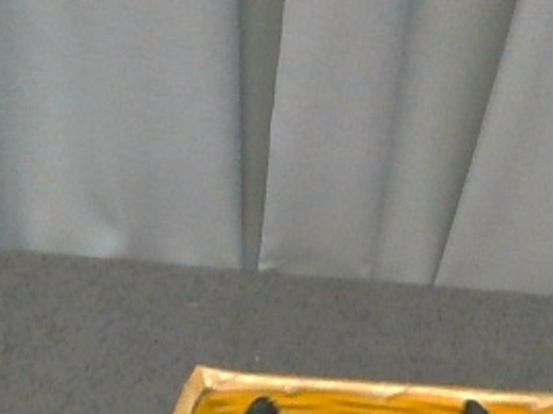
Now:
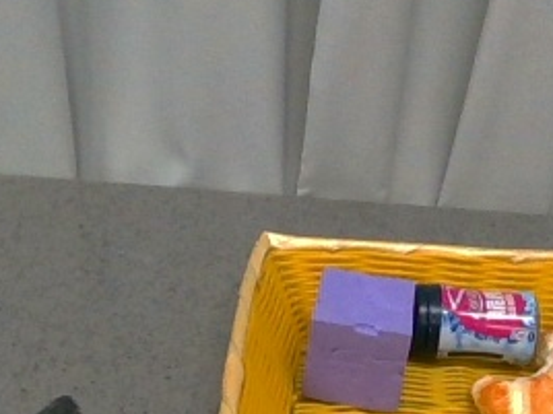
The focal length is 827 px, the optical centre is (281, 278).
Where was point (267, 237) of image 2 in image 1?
[200, 375]
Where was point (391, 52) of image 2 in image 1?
[375, 103]
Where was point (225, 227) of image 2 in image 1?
[163, 322]
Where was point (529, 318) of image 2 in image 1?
out of view
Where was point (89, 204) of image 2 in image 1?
out of view
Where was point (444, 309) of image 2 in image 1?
out of view
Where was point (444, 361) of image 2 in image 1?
out of view
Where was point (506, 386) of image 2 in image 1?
out of view
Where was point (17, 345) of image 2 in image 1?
out of view
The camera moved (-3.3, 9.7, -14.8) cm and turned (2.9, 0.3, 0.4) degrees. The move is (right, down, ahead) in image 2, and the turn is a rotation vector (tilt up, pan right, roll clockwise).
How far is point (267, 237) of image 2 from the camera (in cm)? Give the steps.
Match in image 1: (200, 375)
Lens distortion: small
Corrected for the turn = (200, 375) rotated by (-2.9, -0.3, -0.4) degrees = (196, 418)
Shift in y = 418 − 237 = 181 px
Pixels from centre = 418 − 278 = 140 px
Depth = (focal length × move down − pixels from centre × move ahead) / shift = (827 × 9.7 − 140 × (-14.8)) / 181 = (8021.9 − (-2072)) / 181 = 10093.9 / 181 = 55.8 cm
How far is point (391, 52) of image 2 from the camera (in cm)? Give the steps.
Match in image 1: (375, 103)
Lens distortion: small
Corrected for the turn = (375, 103) rotated by (-2.9, -0.3, -0.4) degrees = (369, 146)
Shift in y = 146 − 52 = 94 px
Pixels from centre = 146 − 278 = -132 px
Depth = (focal length × move down − pixels from centre × move ahead) / shift = (827 × 9.7 − (-132) × (-14.8)) / 94 = (8021.9 − 1953.6) / 94 = 6068.3 / 94 = 64.6 cm
